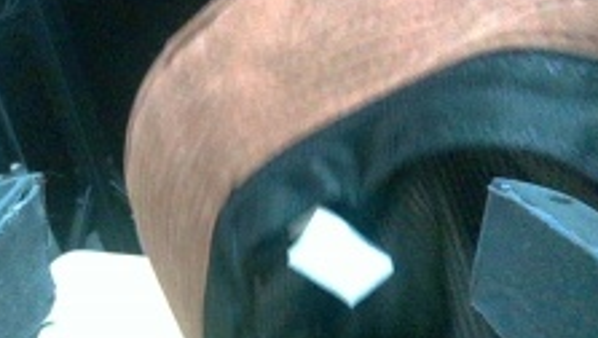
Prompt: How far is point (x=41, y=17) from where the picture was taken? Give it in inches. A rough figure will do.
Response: 51 inches

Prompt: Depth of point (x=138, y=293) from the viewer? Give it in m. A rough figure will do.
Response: 0.57 meters

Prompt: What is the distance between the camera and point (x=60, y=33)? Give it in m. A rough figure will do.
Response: 1.33 meters

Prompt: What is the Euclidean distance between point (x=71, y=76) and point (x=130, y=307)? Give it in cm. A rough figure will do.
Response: 99 centimeters

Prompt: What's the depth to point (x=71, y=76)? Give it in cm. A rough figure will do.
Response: 138 centimeters

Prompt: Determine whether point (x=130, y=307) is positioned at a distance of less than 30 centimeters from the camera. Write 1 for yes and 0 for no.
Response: 0

